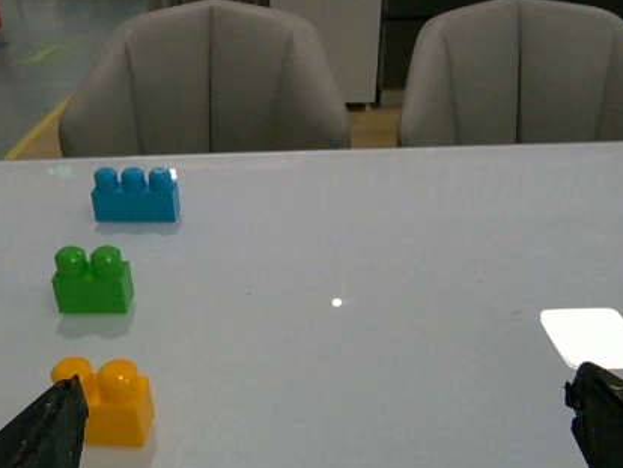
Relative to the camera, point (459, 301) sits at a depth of 56.3 centimetres.
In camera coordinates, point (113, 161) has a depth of 87.2 centimetres.
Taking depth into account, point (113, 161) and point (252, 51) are 31.7 centimetres apart.
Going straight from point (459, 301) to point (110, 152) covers 66.8 centimetres.
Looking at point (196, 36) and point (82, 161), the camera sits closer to point (82, 161).
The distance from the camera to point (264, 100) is 102.8 centimetres.
